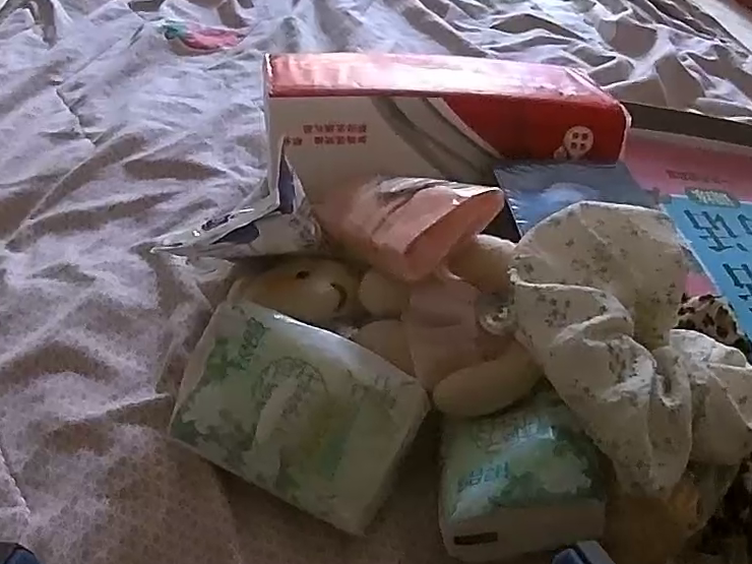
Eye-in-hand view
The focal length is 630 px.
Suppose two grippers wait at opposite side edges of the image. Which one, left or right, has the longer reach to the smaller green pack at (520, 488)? left
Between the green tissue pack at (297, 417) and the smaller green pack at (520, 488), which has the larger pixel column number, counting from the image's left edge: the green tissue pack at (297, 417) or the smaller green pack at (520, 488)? the smaller green pack
